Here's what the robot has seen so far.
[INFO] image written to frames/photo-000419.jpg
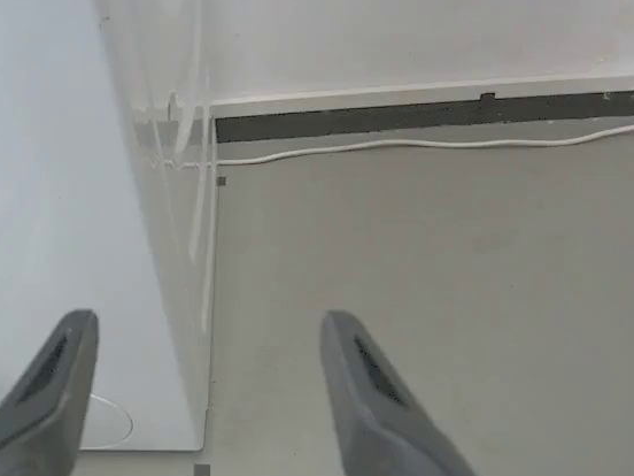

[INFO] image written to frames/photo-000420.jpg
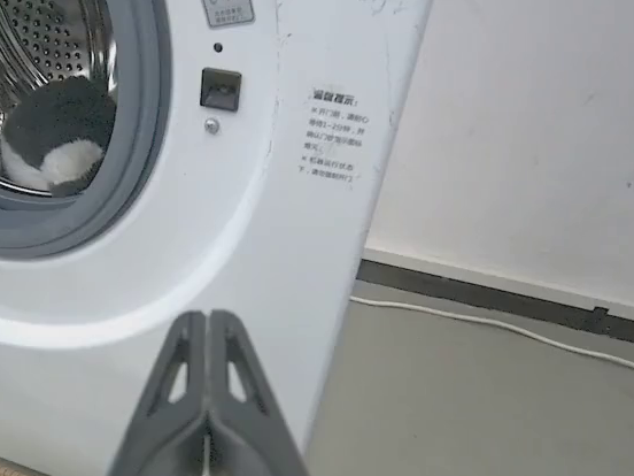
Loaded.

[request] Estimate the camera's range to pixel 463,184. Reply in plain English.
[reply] From the viewpoint of this photo, pixel 463,184 is 89.0 cm away.
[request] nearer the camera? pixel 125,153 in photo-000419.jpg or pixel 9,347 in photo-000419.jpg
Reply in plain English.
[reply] Of the two, pixel 125,153 in photo-000419.jpg and pixel 9,347 in photo-000419.jpg, the one nearest the camera is pixel 125,153 in photo-000419.jpg.
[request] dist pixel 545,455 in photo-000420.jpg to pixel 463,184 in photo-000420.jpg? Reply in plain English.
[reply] Measured point to point, pixel 545,455 in photo-000420.jpg and pixel 463,184 in photo-000420.jpg are 38.4 cm apart.
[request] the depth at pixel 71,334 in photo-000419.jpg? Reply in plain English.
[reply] In camera coordinates, pixel 71,334 in photo-000419.jpg has a depth of 9.4 cm.
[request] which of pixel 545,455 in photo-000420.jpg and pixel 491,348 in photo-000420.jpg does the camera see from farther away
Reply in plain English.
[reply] From the camera's viewpoint, the farther of pixel 545,455 in photo-000420.jpg and pixel 491,348 in photo-000420.jpg is pixel 491,348 in photo-000420.jpg.
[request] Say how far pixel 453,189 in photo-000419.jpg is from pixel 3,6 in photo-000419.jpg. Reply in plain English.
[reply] From pixel 453,189 in photo-000419.jpg to pixel 3,6 in photo-000419.jpg it is 67.7 cm.
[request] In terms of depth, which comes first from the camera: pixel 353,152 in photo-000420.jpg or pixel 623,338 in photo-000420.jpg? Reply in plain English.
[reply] In the depth comparison of pixel 353,152 in photo-000420.jpg and pixel 623,338 in photo-000420.jpg, the closer one is pixel 353,152 in photo-000420.jpg.
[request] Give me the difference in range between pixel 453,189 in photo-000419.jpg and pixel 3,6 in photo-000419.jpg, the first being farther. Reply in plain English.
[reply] Pixel 453,189 in photo-000419.jpg sits deeper in the scene than pixel 3,6 in photo-000419.jpg, by 60.5 cm.
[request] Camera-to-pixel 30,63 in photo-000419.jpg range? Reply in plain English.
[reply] The distance from the camera to pixel 30,63 in photo-000419.jpg comes out to 23.1 cm.
